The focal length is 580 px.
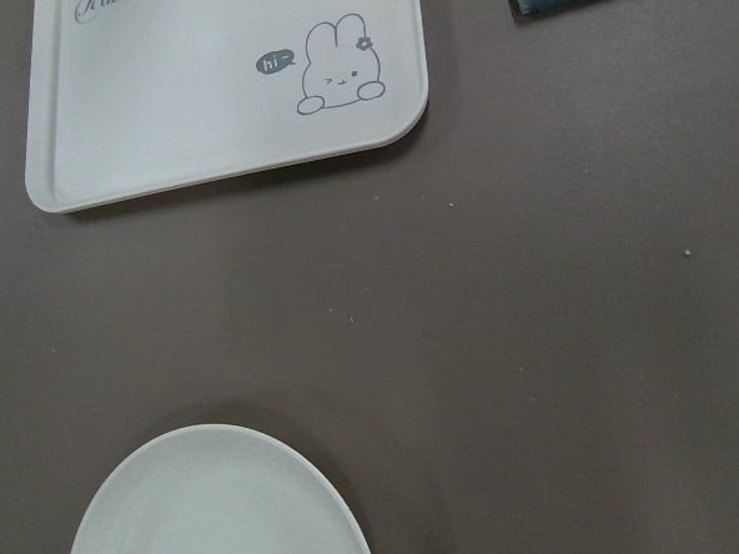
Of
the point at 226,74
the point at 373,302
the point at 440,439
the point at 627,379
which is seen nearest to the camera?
the point at 627,379

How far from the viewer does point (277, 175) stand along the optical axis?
37.2 cm

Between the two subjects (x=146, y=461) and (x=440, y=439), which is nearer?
(x=440, y=439)

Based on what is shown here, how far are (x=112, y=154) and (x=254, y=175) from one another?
0.118m

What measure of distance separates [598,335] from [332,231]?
16.2 centimetres

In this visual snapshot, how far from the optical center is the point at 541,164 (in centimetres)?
31.9

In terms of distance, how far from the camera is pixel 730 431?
0.271 m

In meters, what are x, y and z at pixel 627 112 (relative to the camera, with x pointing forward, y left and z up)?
(0.308, -0.139, 0.088)

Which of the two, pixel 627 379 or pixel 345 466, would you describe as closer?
pixel 627 379

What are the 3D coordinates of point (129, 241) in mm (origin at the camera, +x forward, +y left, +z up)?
(402, 167, 25)

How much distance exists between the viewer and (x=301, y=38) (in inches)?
15.04

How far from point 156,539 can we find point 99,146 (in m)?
0.273

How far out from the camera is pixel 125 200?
1.342 feet

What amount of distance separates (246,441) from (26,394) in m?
0.195

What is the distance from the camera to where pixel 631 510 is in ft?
0.915

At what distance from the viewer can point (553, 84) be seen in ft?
1.061

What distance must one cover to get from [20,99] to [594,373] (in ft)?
1.542

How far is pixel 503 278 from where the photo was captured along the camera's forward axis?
12.43 inches

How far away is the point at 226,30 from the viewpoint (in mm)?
403

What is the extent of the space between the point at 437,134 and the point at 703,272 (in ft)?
0.526

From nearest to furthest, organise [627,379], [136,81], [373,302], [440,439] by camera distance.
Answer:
[627,379] < [440,439] < [373,302] < [136,81]

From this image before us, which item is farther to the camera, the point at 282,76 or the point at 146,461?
the point at 282,76

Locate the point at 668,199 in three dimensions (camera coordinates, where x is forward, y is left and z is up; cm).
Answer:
(29.5, -15.4, 4.0)
